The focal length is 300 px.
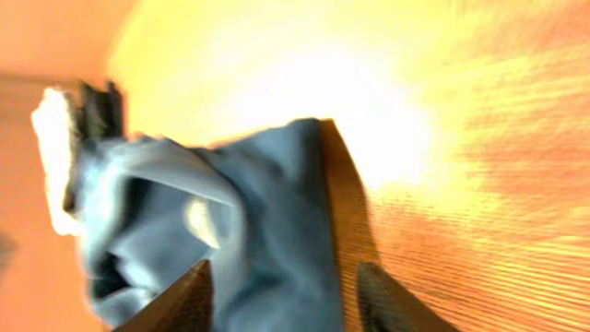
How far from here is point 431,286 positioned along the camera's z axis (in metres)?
0.14

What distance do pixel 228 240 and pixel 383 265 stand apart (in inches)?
3.33

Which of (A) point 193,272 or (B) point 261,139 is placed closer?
(A) point 193,272

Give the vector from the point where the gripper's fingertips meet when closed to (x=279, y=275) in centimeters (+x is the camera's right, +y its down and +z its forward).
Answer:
(-0.7, 2.6, 7.1)

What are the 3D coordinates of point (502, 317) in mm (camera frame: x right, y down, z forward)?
(82, 59, 115)

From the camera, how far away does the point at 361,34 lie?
0.517ft

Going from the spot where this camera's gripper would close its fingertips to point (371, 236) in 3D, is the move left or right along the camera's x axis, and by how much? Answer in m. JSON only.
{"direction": "right", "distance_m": 0.043}

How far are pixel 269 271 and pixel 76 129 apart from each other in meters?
0.56

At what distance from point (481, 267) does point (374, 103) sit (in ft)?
0.29

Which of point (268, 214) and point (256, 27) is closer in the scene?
point (268, 214)

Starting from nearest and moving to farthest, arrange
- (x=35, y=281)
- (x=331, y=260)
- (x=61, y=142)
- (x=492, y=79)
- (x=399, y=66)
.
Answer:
1. (x=492, y=79)
2. (x=399, y=66)
3. (x=331, y=260)
4. (x=61, y=142)
5. (x=35, y=281)

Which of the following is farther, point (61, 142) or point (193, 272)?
point (61, 142)

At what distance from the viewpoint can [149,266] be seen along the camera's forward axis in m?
0.19

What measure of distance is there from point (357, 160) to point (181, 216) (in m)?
0.12

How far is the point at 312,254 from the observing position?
165 mm

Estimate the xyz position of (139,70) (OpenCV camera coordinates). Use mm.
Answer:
(-239, -149, 466)

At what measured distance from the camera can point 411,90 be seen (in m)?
0.14

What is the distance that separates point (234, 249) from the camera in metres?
0.16

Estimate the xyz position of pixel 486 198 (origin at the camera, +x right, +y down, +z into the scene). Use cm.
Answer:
(7.7, 1.3, 11.7)

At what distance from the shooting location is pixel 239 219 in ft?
0.52

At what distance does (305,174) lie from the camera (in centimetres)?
16.5

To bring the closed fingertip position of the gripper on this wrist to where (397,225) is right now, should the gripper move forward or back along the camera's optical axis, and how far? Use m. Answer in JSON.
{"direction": "forward", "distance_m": 0.052}

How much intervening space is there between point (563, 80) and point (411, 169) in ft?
0.20

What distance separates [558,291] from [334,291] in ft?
0.33

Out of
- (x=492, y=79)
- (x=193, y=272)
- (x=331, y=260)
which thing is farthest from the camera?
(x=331, y=260)

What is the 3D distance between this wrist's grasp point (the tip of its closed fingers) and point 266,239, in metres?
0.07

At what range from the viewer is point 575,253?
99 millimetres
